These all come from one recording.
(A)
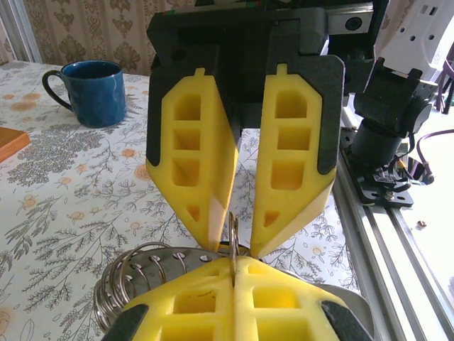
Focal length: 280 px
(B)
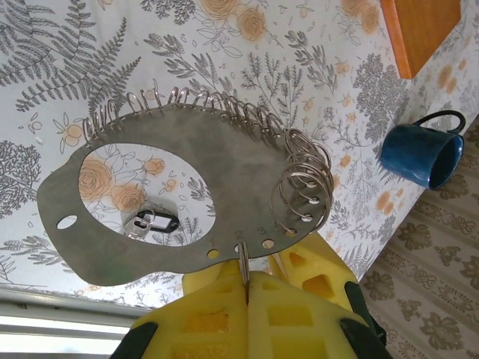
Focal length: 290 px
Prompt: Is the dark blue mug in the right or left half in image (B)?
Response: Right.

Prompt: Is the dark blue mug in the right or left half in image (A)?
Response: Left.

